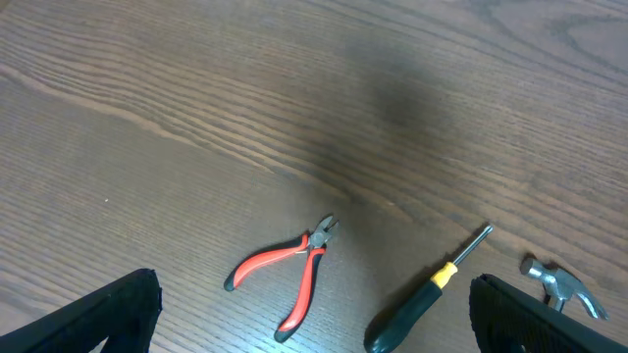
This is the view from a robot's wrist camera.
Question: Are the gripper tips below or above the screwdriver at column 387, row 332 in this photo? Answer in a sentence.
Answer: The gripper tips appear above the screwdriver at column 387, row 332 in the photo.

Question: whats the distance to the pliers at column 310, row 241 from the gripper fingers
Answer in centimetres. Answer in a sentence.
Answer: The distance from the fingertips to the pliers at column 310, row 241 is 18.6 cm.

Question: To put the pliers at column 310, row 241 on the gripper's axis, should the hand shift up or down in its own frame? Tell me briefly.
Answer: Go down.

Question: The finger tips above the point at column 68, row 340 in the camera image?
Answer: Yes.

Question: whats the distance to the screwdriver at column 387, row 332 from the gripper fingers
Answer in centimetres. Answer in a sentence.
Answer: The distance from the fingertips to the screwdriver at column 387, row 332 is 19.1 cm.

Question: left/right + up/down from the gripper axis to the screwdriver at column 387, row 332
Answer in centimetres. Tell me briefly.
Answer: Move 5.7 cm right and 15.1 cm down.

